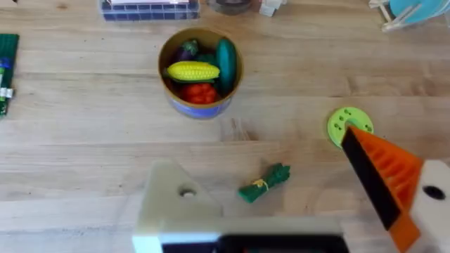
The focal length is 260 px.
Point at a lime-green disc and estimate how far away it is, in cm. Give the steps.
Position in the image: (347, 116)
Opposite edges: (328, 133), (367, 115)
Size in the image = √((367 - 328)² + (133 - 115)²) = 43 px
Real size ≈ 9.0 cm
Depth = focal length × real size / size in the image = 260 × 9.0 / 43 = 54.4 cm
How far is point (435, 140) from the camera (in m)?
0.544
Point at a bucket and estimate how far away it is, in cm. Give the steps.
Position in the image: (208, 37)
Opposite edges: (160, 52), (235, 90)
Size in the image = √((235 - 160)² + (90 - 52)²) = 84 px
Real size ≈ 14.1 cm
Depth = focal length × real size / size in the image = 260 × 14.1 / 84 = 43.6 cm
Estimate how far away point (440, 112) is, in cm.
56.4
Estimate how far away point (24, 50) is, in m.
0.493
